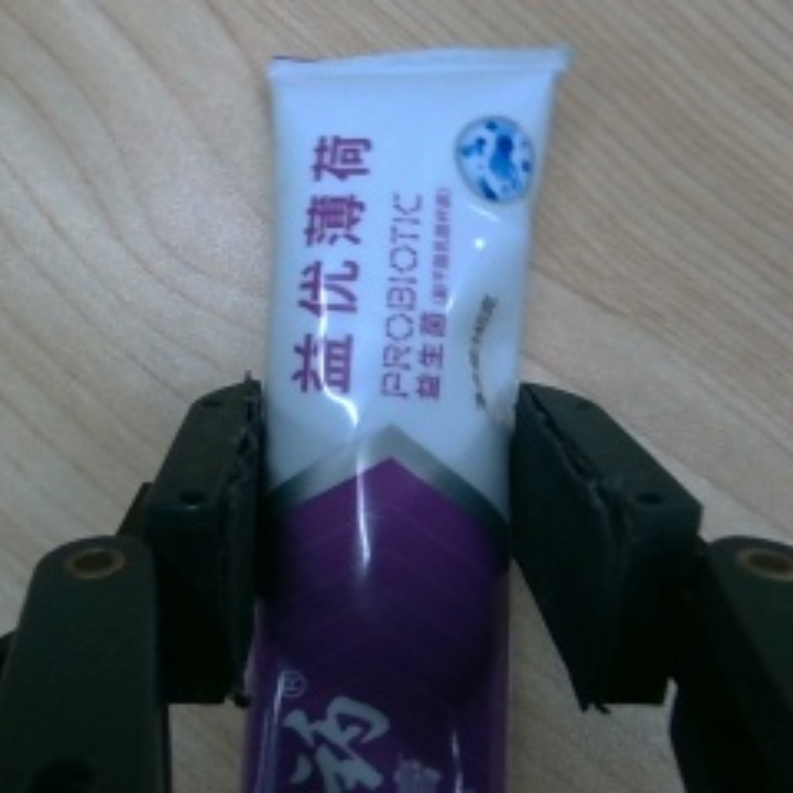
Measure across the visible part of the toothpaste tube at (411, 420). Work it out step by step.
Actual size ~ 2.9 cm
Opposite edges: (267, 416), (508, 424)
Apparent size = sqrt((508 - 267)**2 + (424 - 416)**2) = 241 px
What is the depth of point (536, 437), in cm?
8.3
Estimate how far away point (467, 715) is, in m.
0.079
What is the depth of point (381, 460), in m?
0.080
